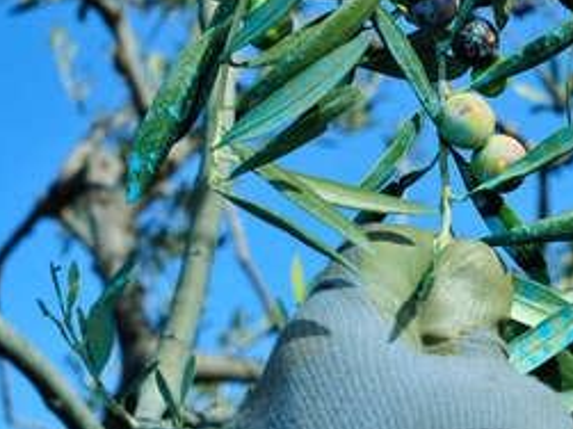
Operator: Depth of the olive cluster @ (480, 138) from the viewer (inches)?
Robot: 25.7 inches
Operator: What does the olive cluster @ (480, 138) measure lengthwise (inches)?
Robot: 1.3 inches
